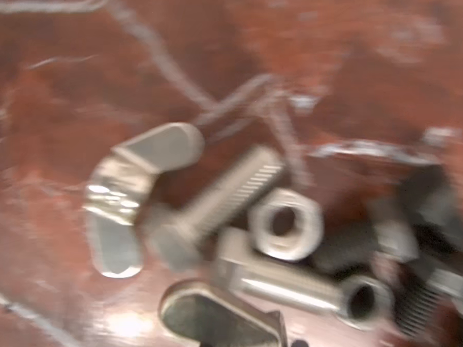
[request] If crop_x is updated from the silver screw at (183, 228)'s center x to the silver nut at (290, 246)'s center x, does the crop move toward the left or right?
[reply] Right
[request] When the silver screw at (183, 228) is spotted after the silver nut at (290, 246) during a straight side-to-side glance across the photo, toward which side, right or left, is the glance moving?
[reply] Left
